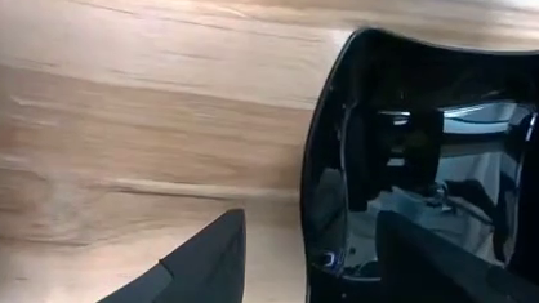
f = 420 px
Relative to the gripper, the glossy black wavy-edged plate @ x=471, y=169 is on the right.
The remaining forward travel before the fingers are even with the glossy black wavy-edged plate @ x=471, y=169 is 14 millimetres.
